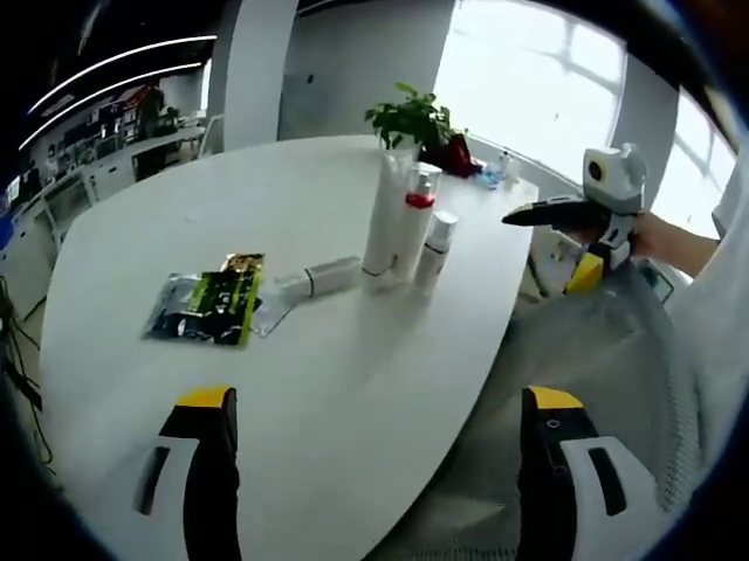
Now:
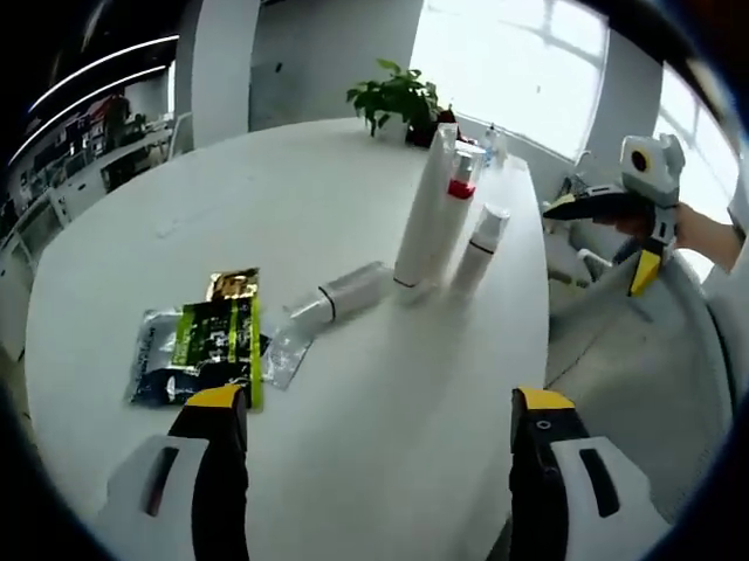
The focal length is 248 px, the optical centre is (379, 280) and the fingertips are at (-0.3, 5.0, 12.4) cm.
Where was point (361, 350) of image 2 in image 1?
[331, 320]
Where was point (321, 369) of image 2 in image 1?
[297, 329]
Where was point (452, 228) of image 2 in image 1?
[412, 232]
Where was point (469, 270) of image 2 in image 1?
[425, 268]
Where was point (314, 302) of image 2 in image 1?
[298, 278]
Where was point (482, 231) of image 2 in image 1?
[434, 235]
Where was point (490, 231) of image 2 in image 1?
[441, 235]
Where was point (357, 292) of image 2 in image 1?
[332, 276]
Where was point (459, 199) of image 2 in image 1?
[417, 208]
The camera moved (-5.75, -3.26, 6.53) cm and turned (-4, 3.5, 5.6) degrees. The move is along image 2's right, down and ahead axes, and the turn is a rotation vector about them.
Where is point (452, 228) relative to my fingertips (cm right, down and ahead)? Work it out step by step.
Match in image 1: (412, 232)
Lens distortion: small
Corrected for the turn = (412, 232) rotated by (4, -3.5, -5.6) degrees = (391, 212)
Disparity in x = 391 - 452 = -61 px
Pixels from centre = 391 - 379 = 12 px
Depth = (focal length * move right - pixels from centre * move ahead) / disparity = (248 * (-5.75) - 12 * 6.53) / (-61) = (-1426 - 78.36) / (-61) = -1504.36 / (-61) = 24.7 cm
Right of the camera: about 7.6 cm
Down from the camera: about -5.4 cm
From the fingertips = (right, down, depth) - fingertips = (7.6, -5.4, 24.7) - (-0.3, 5.0, 12.4) = (7.9, -10.4, 12.3) cm
If I closed now, would that point be between the fingertips? no
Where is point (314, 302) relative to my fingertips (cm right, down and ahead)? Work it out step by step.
Match in image 1: (298, 278)
Lens distortion: small
Corrected for the turn = (298, 278) rotated by (4, -3.5, -5.6) degrees = (280, 269)
Disparity in x = 280 - 314 = -34 px
Pixels from centre = 280 - 379 = -99 px
Depth = (focal length * move right - pixels from centre * move ahead) / disparity = (248 * (-5.75) - (-99) * 6.53) / (-34) = (-1426 - (-646.47)) / (-34) = -779.53 / (-34) = 22.9 cm
Right of the camera: about -6.2 cm
Down from the camera: about 2.1 cm
From the fingertips = (right, down, depth) - fingertips = (-6.2, 2.1, 22.9) - (-0.3, 5.0, 12.4) = (-5.9, -2.9, 10.5) cm
If I closed now, would that point be between the fingertips? no
